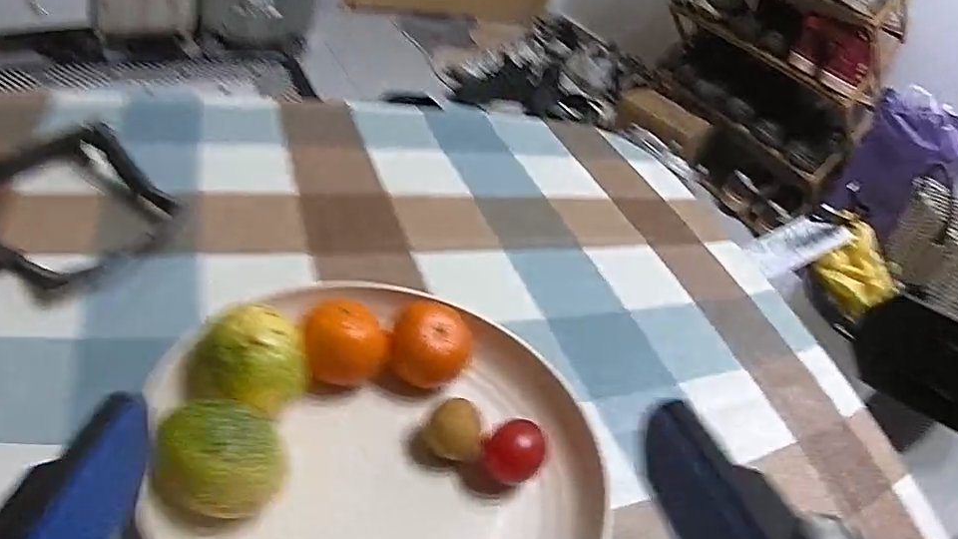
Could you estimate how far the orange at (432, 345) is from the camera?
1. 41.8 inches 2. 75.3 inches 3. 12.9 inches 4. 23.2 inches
3
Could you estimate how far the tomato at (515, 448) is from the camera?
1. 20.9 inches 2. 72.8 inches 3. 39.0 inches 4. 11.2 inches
4
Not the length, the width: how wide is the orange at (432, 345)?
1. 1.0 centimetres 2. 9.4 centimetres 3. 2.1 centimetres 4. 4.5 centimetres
4
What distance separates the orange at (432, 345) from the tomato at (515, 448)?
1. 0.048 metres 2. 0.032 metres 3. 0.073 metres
3
